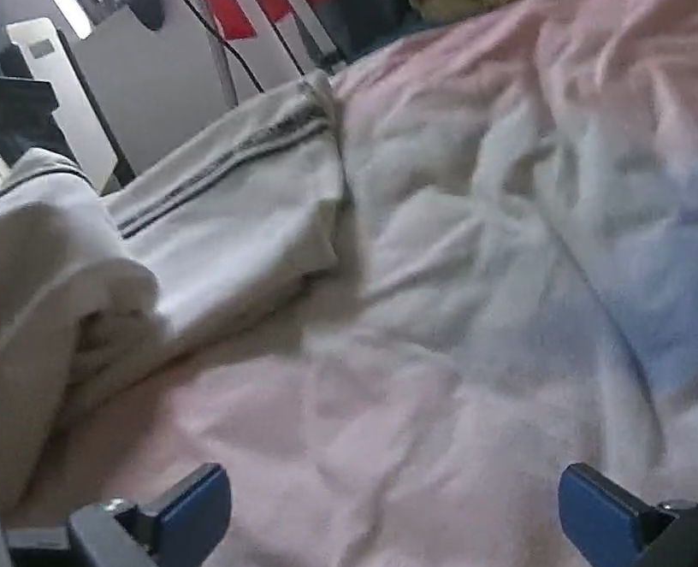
Operator: How far from the pink-and-blue duvet at x=556, y=272 is pixel x=235, y=413? Answer 'missing' if you can't see it.
Robot: roughly 5.8in
Operator: Work out how far pixel x=142, y=377 is from the camera's viewpoint.
Robot: The camera is 12.9in from pixel x=142, y=377.
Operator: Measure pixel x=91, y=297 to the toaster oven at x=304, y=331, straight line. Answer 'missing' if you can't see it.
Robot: missing
